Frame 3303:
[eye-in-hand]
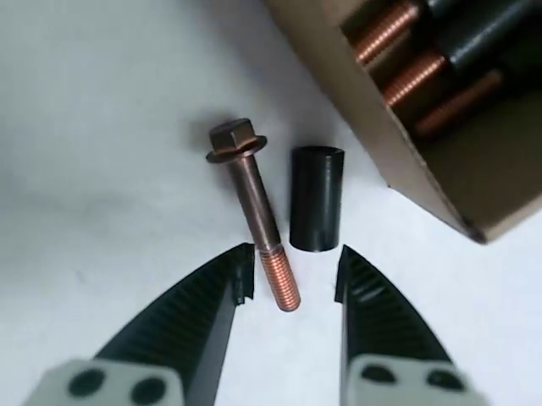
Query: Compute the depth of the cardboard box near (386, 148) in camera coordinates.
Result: Approx. 10.5 cm
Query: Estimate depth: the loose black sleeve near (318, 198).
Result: Approx. 12.7 cm
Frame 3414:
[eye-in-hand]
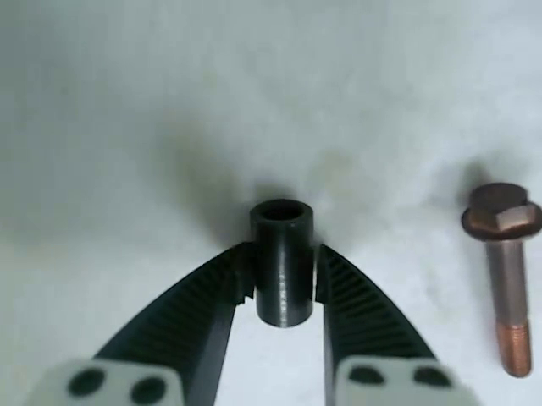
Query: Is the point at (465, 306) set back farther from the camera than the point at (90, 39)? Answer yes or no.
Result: Yes
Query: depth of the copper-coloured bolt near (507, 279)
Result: Approx. 12.6 cm
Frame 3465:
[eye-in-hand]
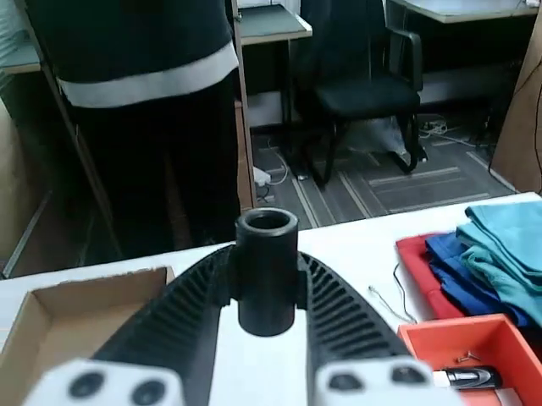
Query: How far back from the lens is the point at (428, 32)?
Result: Approx. 176.3 cm
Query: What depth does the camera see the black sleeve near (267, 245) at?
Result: Approx. 12.7 cm
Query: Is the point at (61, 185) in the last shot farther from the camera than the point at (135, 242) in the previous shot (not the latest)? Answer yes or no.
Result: Yes
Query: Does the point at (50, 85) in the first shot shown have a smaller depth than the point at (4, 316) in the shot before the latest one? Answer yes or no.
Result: Yes
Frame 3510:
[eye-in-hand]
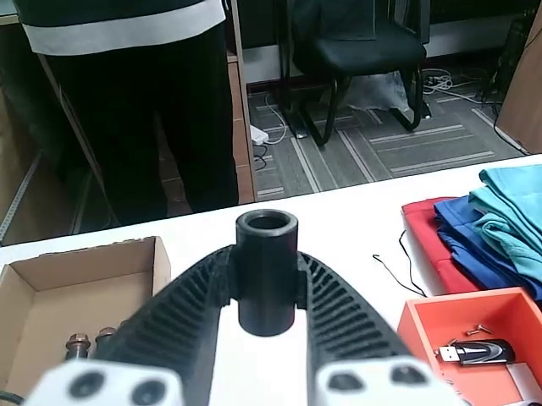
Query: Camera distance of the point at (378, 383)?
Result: Approx. 7.4 cm
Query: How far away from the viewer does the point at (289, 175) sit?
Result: Approx. 153.3 cm
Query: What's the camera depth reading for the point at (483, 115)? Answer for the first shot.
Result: Approx. 12.4 cm
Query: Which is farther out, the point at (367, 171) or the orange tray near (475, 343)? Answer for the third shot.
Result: The point at (367, 171)
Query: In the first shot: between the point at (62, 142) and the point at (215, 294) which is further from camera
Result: The point at (62, 142)
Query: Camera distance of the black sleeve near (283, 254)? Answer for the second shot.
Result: Approx. 12.3 cm
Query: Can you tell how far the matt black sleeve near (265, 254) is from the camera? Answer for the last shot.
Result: Approx. 12.7 cm
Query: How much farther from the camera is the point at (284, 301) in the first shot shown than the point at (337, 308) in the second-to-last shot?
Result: 3.7 cm
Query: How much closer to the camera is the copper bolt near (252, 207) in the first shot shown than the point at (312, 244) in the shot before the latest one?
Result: 37.0 cm
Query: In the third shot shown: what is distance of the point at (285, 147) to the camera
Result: Approx. 197.5 cm
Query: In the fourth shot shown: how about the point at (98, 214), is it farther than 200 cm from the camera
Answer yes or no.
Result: No
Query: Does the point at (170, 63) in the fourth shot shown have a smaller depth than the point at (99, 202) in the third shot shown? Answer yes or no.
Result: Yes
